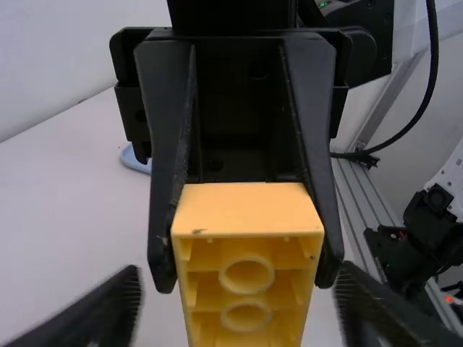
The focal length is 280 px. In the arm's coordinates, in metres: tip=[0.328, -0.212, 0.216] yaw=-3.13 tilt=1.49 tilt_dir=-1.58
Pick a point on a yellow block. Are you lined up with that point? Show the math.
Yellow block: at (247, 210)
Spot straight below the gripper: (239, 278)
Gap right in the picture ≈ -0.008 m, ignoring height (the point only appears right of the landing spot because of the viewpoint)
Gap up in the picture ≈ -0.012 m, ignoring height (the point only appears above the landing spot because of the viewpoint)
Picture right, in the arm's axes = (cos(yaw), sin(yaw)) = (cos(-3.13), sin(-3.13)) = (-1.000, -0.012)
Picture up, in the arm's axes = (-sin(yaw), cos(yaw)) = (0.012, -1.000)
Move = gap right × picture right + gap up × picture up = -0.008 × (-1.000, -0.012) + (-0.012) × (0.012, -1.000) = (0.008, 0.012) m
Goal = tip + move = (0.328, -0.212) + (0.008, 0.012) = (0.336, -0.200) m
Length of the move = √(0.008² + 0.012²) = 0.014 m
Lined up (within 0.02 m)? 0.014 < 0.02, so yes
